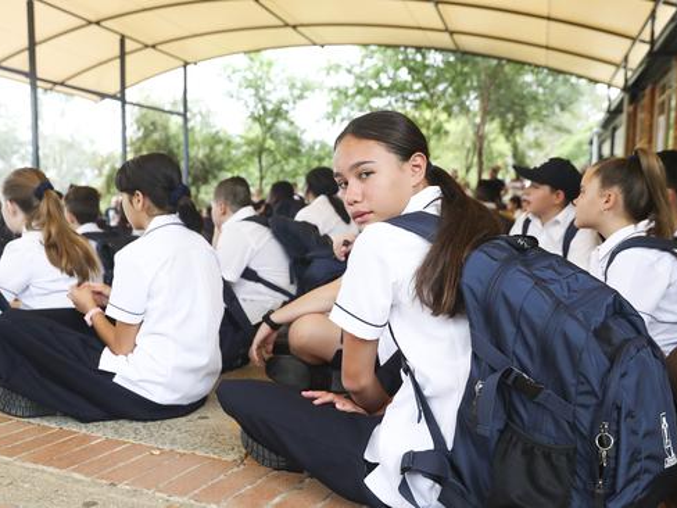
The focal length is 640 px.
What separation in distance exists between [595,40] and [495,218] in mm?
8492

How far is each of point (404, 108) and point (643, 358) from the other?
54.0 feet

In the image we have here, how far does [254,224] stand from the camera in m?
4.23

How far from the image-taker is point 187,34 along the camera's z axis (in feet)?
35.3

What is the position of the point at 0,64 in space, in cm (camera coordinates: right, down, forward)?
(-544, -306, 993)

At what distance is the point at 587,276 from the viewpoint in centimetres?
164

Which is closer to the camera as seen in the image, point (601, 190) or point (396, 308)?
point (396, 308)

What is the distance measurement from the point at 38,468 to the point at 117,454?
0.30 m

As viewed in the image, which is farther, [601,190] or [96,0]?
[96,0]

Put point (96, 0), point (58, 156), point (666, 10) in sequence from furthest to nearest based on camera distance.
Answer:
point (58, 156) → point (96, 0) → point (666, 10)

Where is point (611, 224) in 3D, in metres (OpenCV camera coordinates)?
(1.13, -0.12, 2.73)

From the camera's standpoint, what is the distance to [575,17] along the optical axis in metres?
8.26

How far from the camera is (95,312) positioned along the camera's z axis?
9.10 ft

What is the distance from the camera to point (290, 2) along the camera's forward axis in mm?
9161

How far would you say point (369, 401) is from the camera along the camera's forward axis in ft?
6.70

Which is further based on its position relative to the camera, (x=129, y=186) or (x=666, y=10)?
(x=666, y=10)

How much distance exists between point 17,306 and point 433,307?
2.93 meters

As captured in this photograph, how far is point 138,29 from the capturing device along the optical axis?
10.3 metres

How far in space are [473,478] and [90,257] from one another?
2522 mm

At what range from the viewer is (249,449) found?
2462mm

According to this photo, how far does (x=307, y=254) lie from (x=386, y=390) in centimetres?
159

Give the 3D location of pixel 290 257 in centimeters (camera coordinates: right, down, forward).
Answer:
(-32, 2, 428)

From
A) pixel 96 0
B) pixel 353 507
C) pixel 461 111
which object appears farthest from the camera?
pixel 461 111
